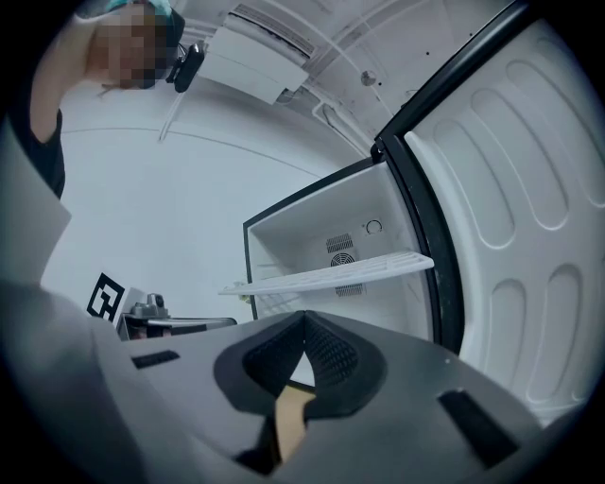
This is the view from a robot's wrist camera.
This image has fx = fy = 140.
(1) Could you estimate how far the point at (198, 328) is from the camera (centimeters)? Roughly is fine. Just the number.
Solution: 13
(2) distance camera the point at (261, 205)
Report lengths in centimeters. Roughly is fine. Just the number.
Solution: 104
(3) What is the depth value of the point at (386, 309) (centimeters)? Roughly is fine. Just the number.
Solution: 37
